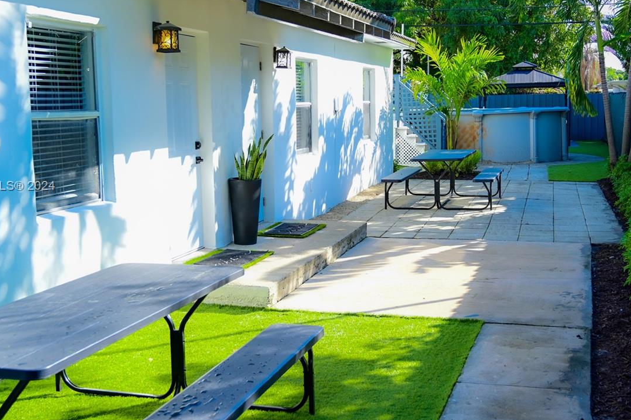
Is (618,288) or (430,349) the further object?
(618,288)

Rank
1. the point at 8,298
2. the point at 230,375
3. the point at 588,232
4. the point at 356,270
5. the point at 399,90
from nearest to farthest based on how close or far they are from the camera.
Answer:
the point at 230,375 → the point at 8,298 → the point at 356,270 → the point at 588,232 → the point at 399,90

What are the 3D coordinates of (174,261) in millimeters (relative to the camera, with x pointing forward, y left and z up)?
(7668, 1432, -520)

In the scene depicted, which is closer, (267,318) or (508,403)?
(508,403)

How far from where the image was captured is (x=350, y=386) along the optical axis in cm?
474

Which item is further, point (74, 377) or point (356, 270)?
point (356, 270)

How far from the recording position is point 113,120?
6.43 m

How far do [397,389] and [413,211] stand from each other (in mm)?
7528

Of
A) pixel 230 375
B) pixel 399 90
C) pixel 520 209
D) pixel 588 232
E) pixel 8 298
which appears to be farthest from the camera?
pixel 399 90

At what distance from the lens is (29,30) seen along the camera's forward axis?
18.3ft

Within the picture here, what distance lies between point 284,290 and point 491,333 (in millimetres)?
2035

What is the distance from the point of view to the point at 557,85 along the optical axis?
992 inches

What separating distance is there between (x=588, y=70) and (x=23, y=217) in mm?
44113

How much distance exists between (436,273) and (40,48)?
14.3ft

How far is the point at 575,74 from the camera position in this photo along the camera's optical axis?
15.6m

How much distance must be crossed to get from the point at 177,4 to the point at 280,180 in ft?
10.5

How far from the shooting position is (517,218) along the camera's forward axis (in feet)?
36.0

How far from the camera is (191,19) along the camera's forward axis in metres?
7.74

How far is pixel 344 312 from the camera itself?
6.40m

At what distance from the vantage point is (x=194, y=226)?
8114mm

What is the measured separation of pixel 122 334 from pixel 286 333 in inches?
48.9

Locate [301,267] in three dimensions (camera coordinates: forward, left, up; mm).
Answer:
(7368, 132, -566)

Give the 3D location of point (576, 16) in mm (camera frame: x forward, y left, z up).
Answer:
(26462, -9439, 6992)
